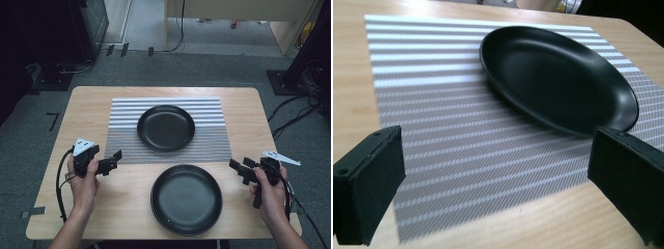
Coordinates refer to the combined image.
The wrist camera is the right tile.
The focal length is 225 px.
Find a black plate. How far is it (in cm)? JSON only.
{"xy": [560, 78], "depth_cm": 31.8}
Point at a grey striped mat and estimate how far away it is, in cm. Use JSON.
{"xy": [433, 113], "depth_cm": 23.0}
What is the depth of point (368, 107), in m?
0.21
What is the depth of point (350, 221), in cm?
6.2
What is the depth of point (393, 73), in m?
0.25
